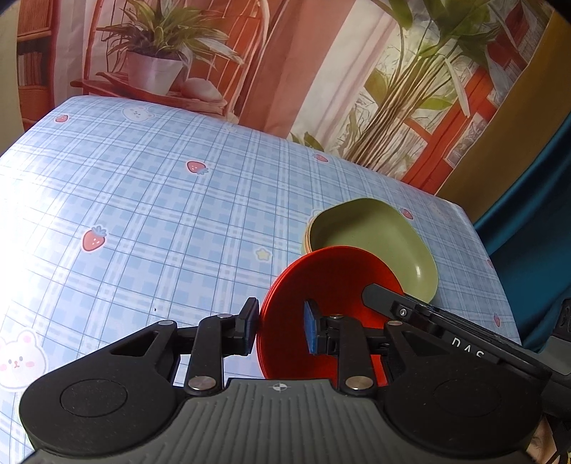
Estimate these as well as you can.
Which lies at a shorter distance from the camera: the spot at pixel x=66, y=210 or the spot at pixel x=391, y=249?
Answer:
the spot at pixel x=66, y=210
I want to know how far the spot at pixel x=182, y=317 is from the spot at pixel x=360, y=82.
Answer:
45.7 cm
the depth at the spot at pixel x=194, y=213?
Answer:
25.5 cm
How much distance separates the camera from the spot at pixel x=385, y=40?
Answer:
33.6 cm
The spot at pixel x=347, y=149 — depth?
Answer:
52.0 cm
I'm wondering how far the spot at pixel x=347, y=149 is from the spot at pixel x=385, y=40.
Answer:
24.2 cm
